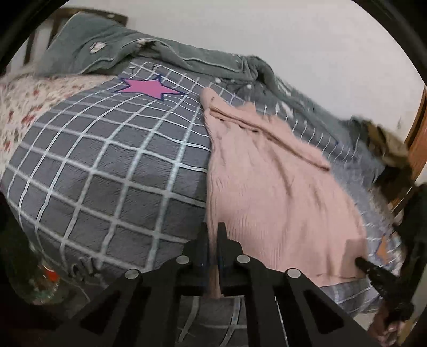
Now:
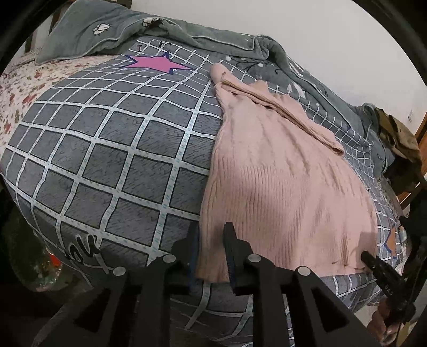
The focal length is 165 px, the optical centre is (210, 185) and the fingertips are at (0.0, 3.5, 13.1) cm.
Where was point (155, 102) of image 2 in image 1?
[146, 134]
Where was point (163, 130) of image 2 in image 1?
[155, 163]
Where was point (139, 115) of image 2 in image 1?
[132, 148]
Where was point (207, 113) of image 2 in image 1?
[194, 145]
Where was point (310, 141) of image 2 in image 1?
[296, 162]
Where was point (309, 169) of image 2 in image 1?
[294, 191]
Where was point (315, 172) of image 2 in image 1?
[301, 192]
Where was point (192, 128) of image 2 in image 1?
[180, 161]
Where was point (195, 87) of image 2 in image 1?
[184, 115]
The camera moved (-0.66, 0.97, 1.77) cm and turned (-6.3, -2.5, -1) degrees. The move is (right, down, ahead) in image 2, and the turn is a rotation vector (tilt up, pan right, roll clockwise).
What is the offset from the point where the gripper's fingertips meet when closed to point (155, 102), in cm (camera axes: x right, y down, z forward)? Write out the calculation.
Same point in image 1: (146, 134)
Lens distortion: too large to triangulate
Depth ≈ 15.8 cm
Right of the camera ≈ -6.2 cm
Down from the camera ≈ -9.3 cm
Offset = (right, down, depth) − fingertips = (-6.2, -9.3, 15.8) − (0.0, 3.5, 13.1) = (-6.2, -12.8, 2.7) cm
Is that point where the fingertips would close? no
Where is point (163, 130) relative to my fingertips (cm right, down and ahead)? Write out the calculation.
Same point in image 1: (155, 163)
Lens distortion: too large to triangulate
Depth ≈ 14.2 cm
Right of the camera ≈ -4.3 cm
Down from the camera ≈ -5.1 cm
Offset = (right, down, depth) − fingertips = (-4.3, -5.1, 14.2) − (0.0, 3.5, 13.1) = (-4.3, -8.6, 1.1) cm
Is that point where the fingertips would close? no
